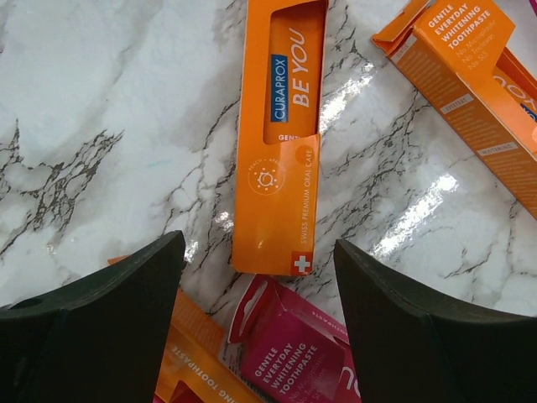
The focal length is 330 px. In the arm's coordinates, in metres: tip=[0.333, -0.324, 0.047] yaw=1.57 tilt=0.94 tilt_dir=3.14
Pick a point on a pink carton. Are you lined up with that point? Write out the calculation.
Pink carton: at (297, 356)
Spot straight below the gripper: (256, 246)
Error right in the picture ~ 0.017 m
Error up in the picture ~ -0.047 m
Picture right, in the arm's axes = (cos(yaw), sin(yaw)) = (cos(1.57), sin(1.57)) = (0.001, 1.000)
Picture up, in the arm's axes = (-sin(yaw), cos(yaw)) = (-1.000, 0.001)
Move = error right * picture right + error up * picture up = 0.017 * (0.001, 1.000) + (-0.047) * (-1.000, 0.001) = (0.047, 0.017) m
New position = tip + move = (0.333, -0.324) + (0.047, 0.017) = (0.380, -0.307) m
Distance to move = sqrt(0.047**2 + 0.017**2) = 0.050 m
Lined up (within 0.02 m)? 0.050 >= 0.02, so no
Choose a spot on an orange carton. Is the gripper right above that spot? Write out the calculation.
Orange carton: at (282, 75)
Spot straight below the gripper: (256, 246)
Error right in the picture ~ 0.012 m
Error up in the picture ~ 0.078 m
Picture right, in the arm's axes = (cos(yaw), sin(yaw)) = (cos(1.57), sin(1.57)) = (0.001, 1.000)
Picture up, in the arm's axes = (-sin(yaw), cos(yaw)) = (-1.000, 0.001)
Move = error right * picture right + error up * picture up = 0.012 * (0.001, 1.000) + 0.078 * (-1.000, 0.001) = (-0.078, 0.012) m
New position = tip + move = (0.333, -0.324) + (-0.078, 0.012) = (0.255, -0.312) m
Distance to move = sqrt((-0.078)**2 + 0.012**2) = 0.079 m
Lined up (within 0.02 m)? 0.079 >= 0.02, so no
